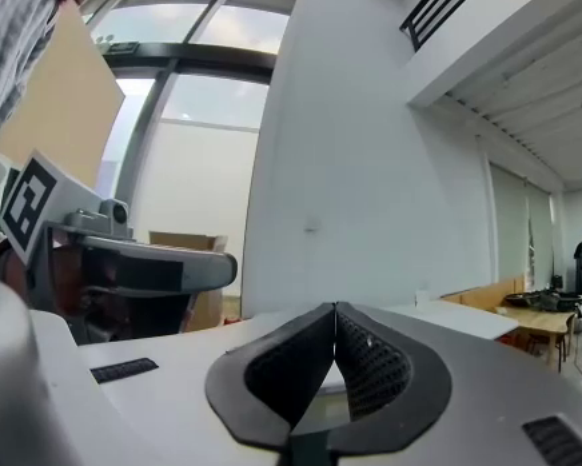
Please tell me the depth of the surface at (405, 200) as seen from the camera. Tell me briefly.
1.29 m, roughly.

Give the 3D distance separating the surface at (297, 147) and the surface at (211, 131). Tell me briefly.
0.78 m

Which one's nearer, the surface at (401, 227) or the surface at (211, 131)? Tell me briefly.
It's the surface at (401, 227).

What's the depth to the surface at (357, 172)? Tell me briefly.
Close to 1.24 m.

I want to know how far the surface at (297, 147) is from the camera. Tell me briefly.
1.19 m, roughly.

